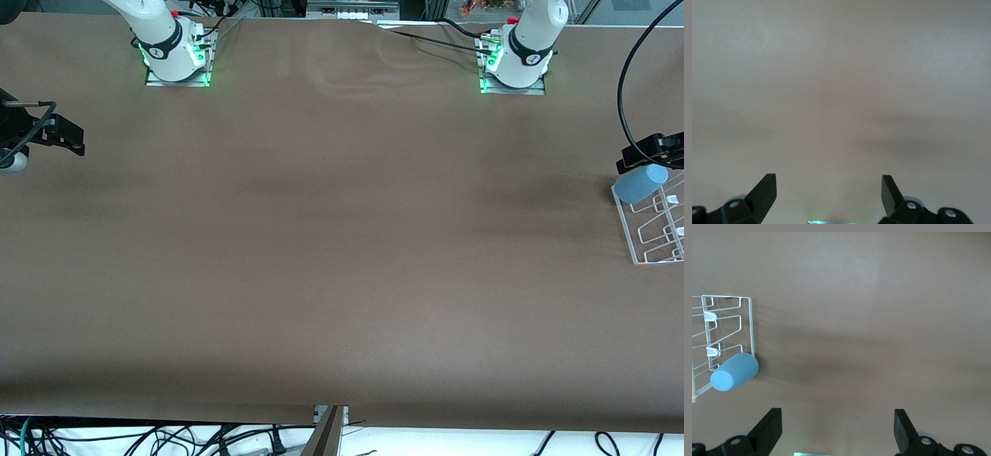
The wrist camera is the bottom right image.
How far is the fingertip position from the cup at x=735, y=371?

15.7 in.

